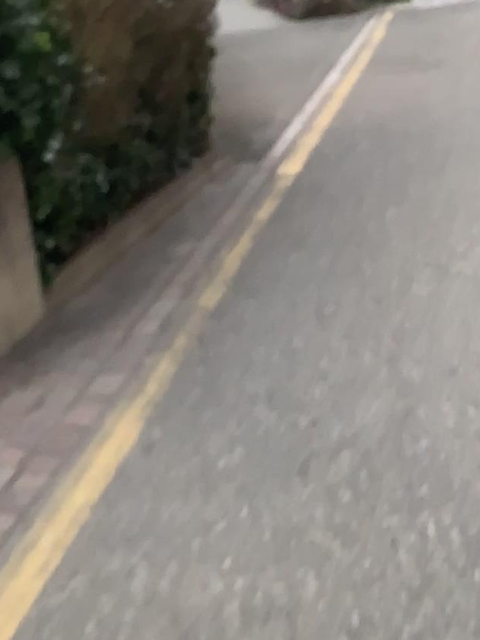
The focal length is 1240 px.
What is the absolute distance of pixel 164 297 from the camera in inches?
194

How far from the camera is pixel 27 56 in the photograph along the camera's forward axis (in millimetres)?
4565

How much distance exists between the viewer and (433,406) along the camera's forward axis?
11.8 feet

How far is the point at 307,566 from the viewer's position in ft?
9.25

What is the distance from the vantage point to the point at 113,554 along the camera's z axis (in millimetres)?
2985

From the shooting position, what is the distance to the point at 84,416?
3875mm

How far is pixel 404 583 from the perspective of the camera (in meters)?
2.70

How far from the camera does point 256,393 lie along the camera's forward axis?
3.88 m

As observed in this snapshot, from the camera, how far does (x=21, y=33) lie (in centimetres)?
452
